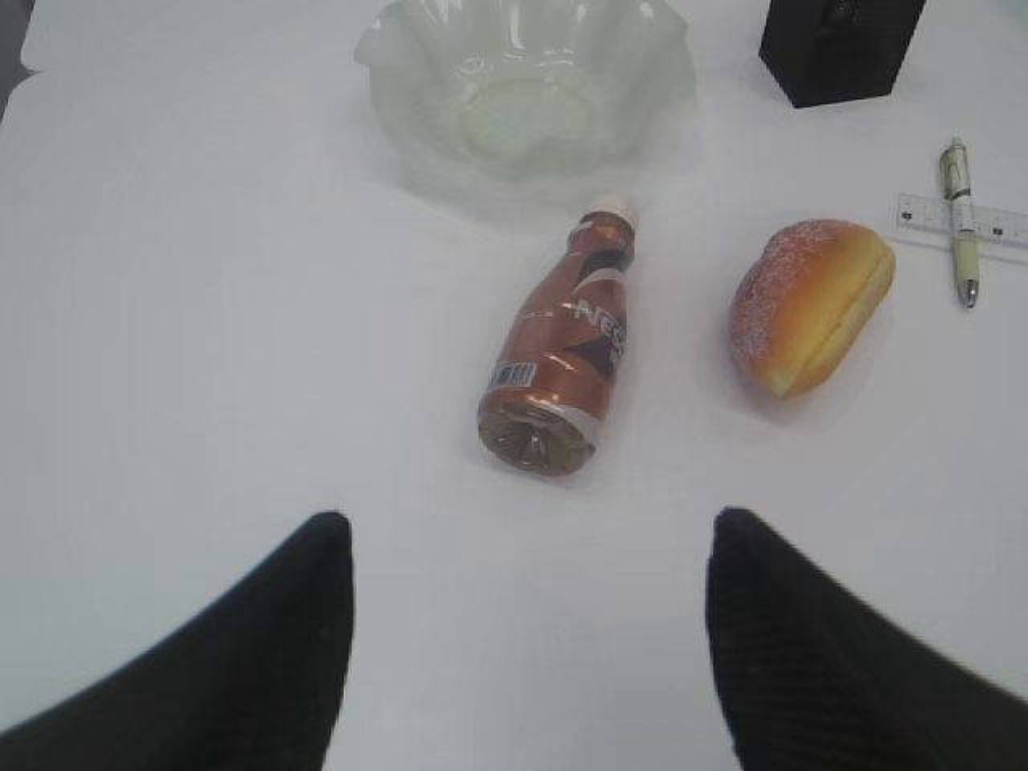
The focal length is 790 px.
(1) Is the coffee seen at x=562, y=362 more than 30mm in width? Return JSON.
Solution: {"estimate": true}
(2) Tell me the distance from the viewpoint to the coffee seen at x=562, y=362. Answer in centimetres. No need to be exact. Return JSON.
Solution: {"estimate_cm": 35}
